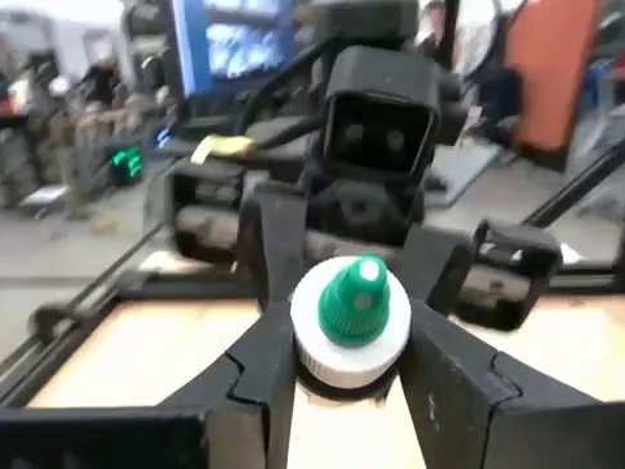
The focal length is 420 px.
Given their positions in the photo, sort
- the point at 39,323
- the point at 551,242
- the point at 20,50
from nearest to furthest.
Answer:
the point at 551,242 < the point at 39,323 < the point at 20,50

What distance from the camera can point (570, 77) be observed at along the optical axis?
3.484 metres

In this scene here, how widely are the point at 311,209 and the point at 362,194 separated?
0.026 meters

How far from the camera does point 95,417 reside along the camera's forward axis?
0.034 m

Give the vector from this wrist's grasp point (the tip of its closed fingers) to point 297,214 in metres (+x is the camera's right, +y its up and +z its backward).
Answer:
(-0.014, 0.029, -0.074)

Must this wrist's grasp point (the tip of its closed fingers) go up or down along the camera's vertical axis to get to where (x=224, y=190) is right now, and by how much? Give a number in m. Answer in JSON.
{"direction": "up", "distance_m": 0.042}

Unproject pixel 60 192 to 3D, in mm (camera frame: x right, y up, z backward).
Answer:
(-2473, 415, -4052)

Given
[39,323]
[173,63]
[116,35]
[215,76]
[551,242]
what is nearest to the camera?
[551,242]

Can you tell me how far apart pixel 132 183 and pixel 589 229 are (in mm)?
4579

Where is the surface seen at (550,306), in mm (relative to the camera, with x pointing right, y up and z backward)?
(314, -96, -560)

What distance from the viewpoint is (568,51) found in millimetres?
3456

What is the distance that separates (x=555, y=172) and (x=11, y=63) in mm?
5166

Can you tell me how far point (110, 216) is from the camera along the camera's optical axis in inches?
152.52

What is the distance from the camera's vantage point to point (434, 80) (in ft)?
0.625

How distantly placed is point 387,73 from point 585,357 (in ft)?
1.416

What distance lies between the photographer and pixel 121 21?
4846 millimetres

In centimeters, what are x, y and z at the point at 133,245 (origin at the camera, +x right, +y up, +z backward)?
(-136.9, -8.5, -317.9)

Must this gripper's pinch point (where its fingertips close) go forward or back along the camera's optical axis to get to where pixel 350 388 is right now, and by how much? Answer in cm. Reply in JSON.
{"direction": "back", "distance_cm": 2.1}

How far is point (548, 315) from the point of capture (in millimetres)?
540

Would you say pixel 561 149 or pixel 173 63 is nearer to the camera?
pixel 173 63

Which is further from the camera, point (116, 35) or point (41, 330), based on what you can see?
point (116, 35)

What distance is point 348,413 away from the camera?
0.397 m

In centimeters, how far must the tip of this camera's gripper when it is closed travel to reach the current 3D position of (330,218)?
10.2

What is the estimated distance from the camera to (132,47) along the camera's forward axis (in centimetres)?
495.9

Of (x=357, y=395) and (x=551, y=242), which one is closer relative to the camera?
(x=357, y=395)

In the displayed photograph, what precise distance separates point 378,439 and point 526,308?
0.221 m

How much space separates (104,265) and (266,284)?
9.981 feet
